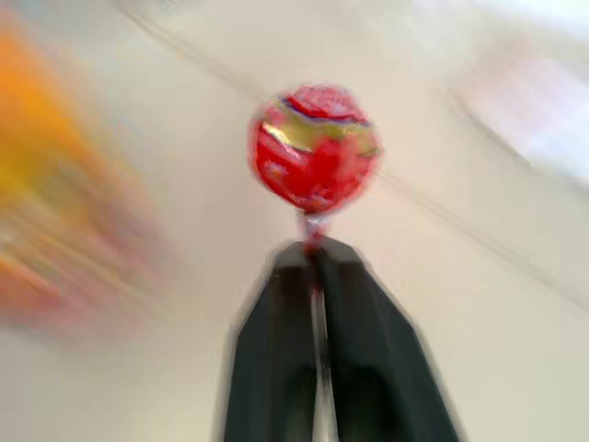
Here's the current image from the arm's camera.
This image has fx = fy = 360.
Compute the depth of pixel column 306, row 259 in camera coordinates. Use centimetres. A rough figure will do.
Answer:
Roughly 8 cm
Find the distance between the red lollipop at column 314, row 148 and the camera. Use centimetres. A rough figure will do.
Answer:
Roughly 8 cm
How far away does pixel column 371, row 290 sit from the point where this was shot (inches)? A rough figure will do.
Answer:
Roughly 3 in
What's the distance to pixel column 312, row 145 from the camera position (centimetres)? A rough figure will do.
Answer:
Roughly 8 cm
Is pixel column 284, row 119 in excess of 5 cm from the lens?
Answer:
Yes
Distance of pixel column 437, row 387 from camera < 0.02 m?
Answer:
No
